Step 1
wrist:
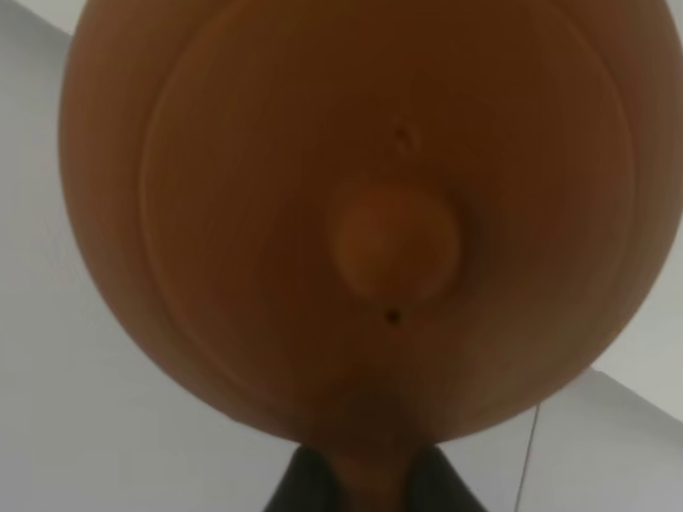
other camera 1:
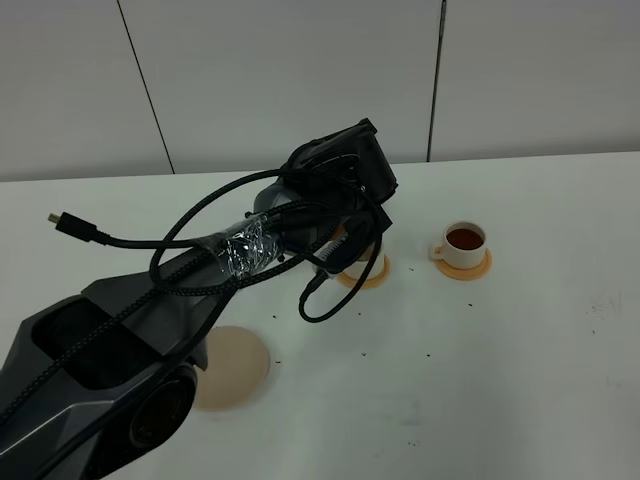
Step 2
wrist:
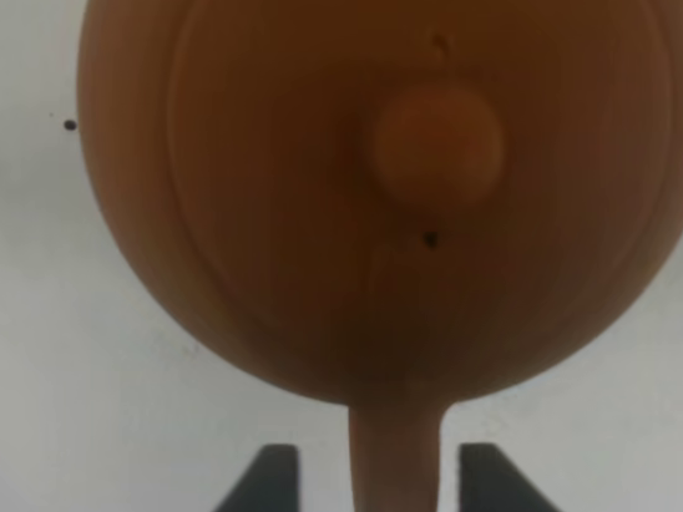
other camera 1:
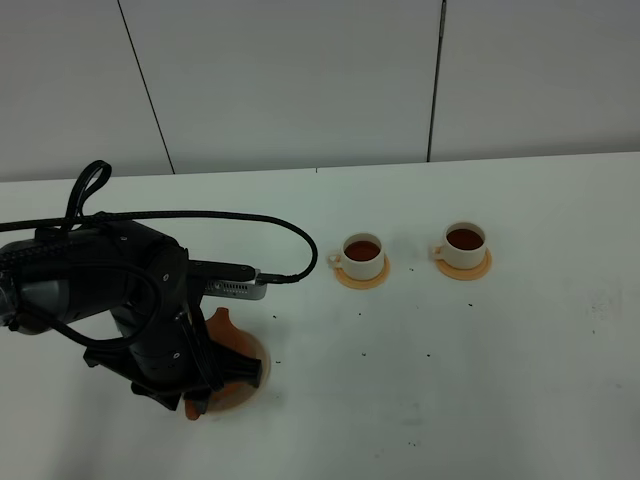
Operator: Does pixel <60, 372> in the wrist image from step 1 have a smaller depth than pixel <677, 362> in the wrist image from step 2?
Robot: nope
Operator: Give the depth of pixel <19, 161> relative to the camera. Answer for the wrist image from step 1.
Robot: approximately 11.3 inches
